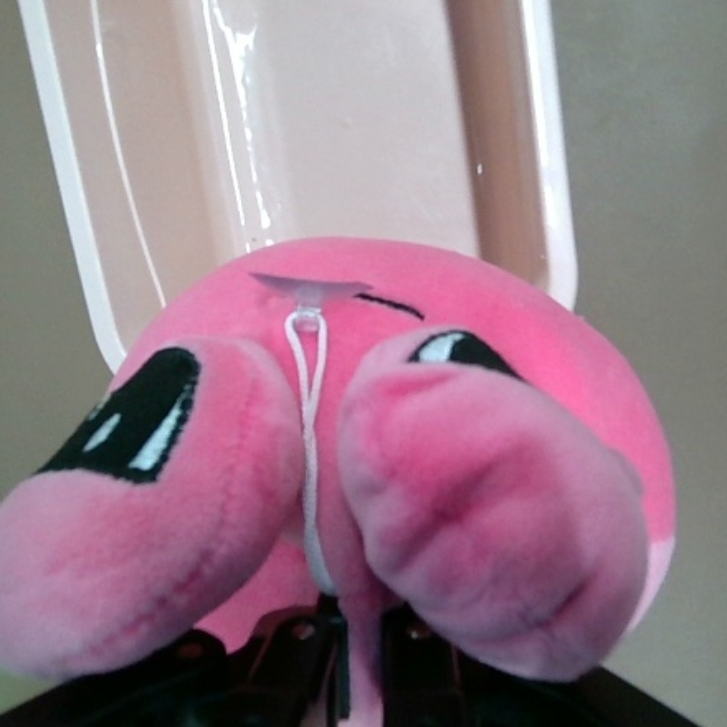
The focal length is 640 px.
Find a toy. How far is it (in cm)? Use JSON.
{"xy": [370, 423], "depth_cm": 11.6}
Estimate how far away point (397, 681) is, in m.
0.10
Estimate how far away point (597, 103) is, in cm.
41.2
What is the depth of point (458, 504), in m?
0.11
